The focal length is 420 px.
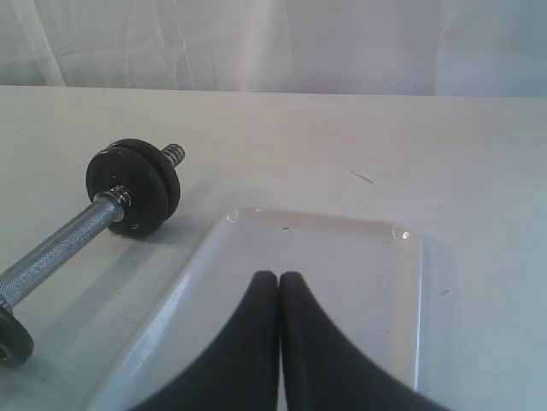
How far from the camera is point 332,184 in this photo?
45.1cm

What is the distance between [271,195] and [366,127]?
19.6cm

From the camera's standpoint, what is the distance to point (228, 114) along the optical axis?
64.2 centimetres

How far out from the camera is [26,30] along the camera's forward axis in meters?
0.852

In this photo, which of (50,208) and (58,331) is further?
(50,208)

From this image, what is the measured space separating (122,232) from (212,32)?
0.450 m

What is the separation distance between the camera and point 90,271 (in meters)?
0.365

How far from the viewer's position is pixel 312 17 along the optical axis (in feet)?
2.150

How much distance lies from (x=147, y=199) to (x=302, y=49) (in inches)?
16.70

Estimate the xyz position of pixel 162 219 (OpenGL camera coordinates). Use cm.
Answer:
(-9.7, -2.8, -37.5)

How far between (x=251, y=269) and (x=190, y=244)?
70 millimetres

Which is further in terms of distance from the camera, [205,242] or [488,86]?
[488,86]

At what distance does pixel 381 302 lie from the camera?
1.019 feet

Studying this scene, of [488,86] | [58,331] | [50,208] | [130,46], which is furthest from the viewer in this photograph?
[130,46]

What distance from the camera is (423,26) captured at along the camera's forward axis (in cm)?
61.0

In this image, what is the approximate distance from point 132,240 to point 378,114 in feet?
1.241

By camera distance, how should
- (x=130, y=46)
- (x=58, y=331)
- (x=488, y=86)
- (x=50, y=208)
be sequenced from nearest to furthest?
(x=58, y=331)
(x=50, y=208)
(x=488, y=86)
(x=130, y=46)

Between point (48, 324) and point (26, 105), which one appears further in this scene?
point (26, 105)

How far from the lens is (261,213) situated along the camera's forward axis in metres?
0.416

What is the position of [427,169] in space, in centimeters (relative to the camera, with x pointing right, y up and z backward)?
(16.9, 2.0, -46.1)

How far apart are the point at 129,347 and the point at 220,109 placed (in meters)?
0.436

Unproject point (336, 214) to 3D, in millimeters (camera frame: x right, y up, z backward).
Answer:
(62, -25, -406)

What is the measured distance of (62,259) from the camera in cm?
31.6
